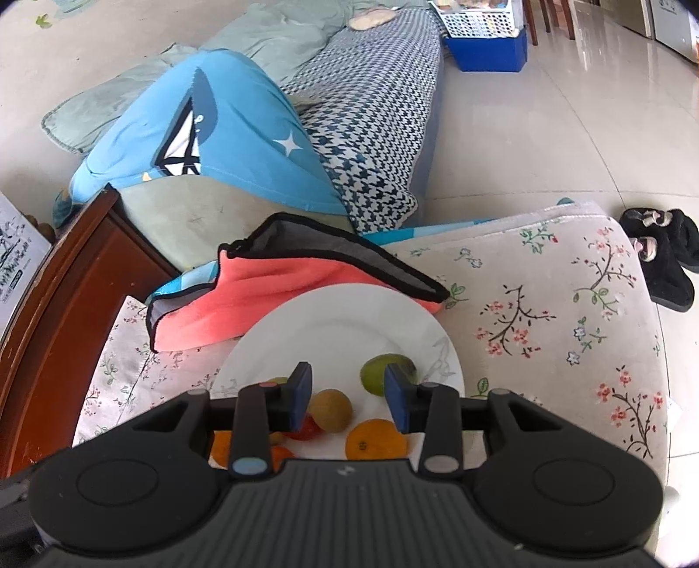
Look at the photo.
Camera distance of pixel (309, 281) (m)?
0.281 m
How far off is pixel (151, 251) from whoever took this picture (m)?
0.453 m
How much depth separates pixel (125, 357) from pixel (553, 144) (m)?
0.373 m
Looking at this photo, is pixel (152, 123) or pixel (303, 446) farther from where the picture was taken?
pixel (152, 123)
